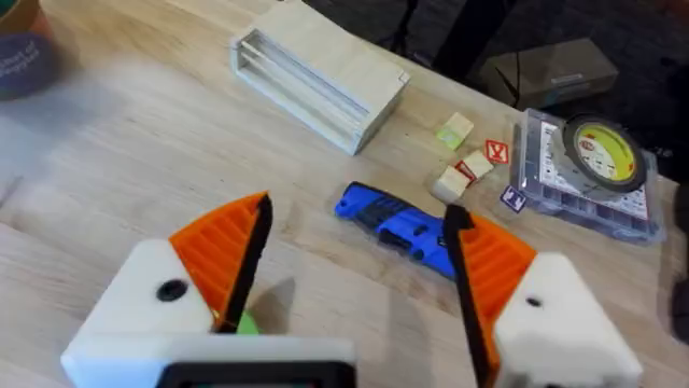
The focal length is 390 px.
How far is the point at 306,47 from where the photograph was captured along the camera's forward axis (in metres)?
0.458

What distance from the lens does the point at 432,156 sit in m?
0.495

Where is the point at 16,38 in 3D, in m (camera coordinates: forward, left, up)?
(0.360, 0.304, 0.137)

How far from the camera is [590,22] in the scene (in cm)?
222.7

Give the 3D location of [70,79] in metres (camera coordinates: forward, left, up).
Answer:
(0.434, 0.307, 0.121)

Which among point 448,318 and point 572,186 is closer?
point 448,318

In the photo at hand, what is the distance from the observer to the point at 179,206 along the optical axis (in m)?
0.400

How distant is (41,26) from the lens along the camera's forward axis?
0.389 meters

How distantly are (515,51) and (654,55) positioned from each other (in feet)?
2.973

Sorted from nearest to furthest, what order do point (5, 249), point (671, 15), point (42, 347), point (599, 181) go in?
point (42, 347), point (5, 249), point (599, 181), point (671, 15)

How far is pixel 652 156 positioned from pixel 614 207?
12.8 centimetres

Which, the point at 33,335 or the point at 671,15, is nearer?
the point at 33,335

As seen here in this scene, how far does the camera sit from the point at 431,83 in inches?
21.60

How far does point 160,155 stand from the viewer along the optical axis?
0.419 meters

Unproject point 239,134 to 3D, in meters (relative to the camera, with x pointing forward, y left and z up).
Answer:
(0.450, 0.125, 0.062)

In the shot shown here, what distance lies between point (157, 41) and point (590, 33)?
241.5 cm

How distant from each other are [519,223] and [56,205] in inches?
19.62

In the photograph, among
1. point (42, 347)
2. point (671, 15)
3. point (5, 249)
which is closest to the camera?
point (42, 347)

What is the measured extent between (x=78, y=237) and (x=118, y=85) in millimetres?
179

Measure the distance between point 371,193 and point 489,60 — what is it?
162.9 centimetres

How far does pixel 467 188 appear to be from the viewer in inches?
19.13

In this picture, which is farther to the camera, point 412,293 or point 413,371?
point 412,293

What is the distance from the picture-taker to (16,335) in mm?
326
